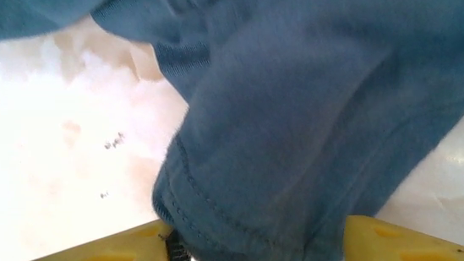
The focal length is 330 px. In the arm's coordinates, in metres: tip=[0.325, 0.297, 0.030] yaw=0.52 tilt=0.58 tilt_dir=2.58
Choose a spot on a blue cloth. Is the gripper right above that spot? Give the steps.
Blue cloth: at (327, 33)
Going straight down, the gripper lands at: (266, 232)
Gap right in the image ≈ 0.017 m
Gap up in the image ≈ 0.055 m
Image right, in the arm's axes = (cos(yaw), sin(yaw)) = (cos(0.52), sin(0.52)) = (0.868, 0.497)
Image up, in the arm's axes = (-sin(yaw), cos(yaw)) = (-0.497, 0.868)
Move = gap right · image right + gap up · image up = 0.017 · (0.868, 0.497) + 0.055 · (-0.497, 0.868) = (-0.013, 0.056) m
New position = tip + move = (0.325, 0.297) + (-0.013, 0.056) = (0.312, 0.353) m
Distance to move = √((-0.013)² + 0.056²) = 0.057 m
Lined up (within 0.02 m)? 0.057 ≥ 0.02, so no
